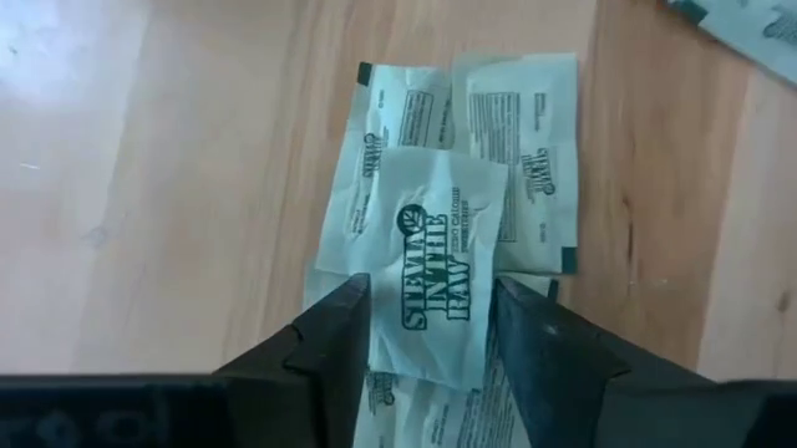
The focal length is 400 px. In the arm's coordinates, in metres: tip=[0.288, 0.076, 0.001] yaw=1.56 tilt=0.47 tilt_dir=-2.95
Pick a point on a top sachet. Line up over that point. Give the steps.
Top sachet: pixel (424, 311)
Going straight down, the gripper lands at: (438, 297)
Error right in the image ≈ -0.004 m
Error up in the image ≈ -0.003 m
Image right, in the arm's axes = (cos(yaw), sin(yaw)) = (cos(1.56), sin(1.56)) = (0.011, 1.000)
Image up, in the arm's axes = (-sin(yaw), cos(yaw)) = (-1.000, 0.011)
Move = error right × image right + error up × image up = -0.004 × (0.011, 1.000) + (-0.003) × (-1.000, 0.011) = (0.003, -0.004) m
Goal = tip + move = (0.288, 0.076) + (0.003, -0.004) = (0.291, 0.072) m
Length of the move = √(0.003² + (-0.004)²) = 0.005 m
Lined up before the move (within 0.02 m)? 0.005 < 0.02, so yes
